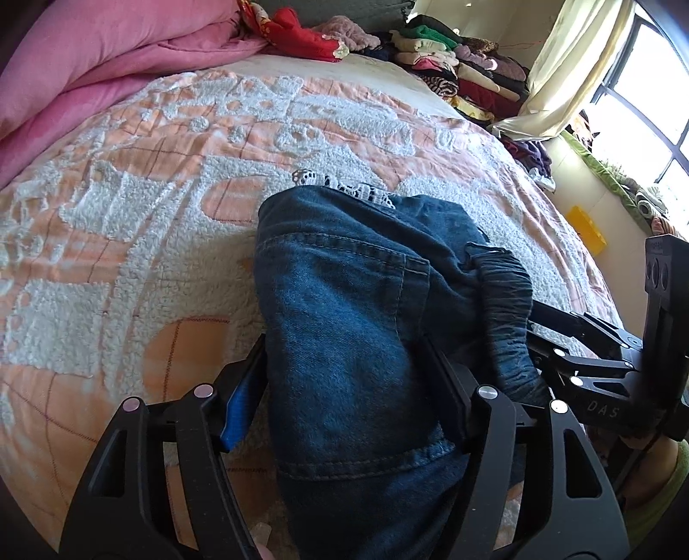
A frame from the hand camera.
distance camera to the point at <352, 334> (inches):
3.8
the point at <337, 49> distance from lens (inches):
27.3
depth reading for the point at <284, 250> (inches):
4.4
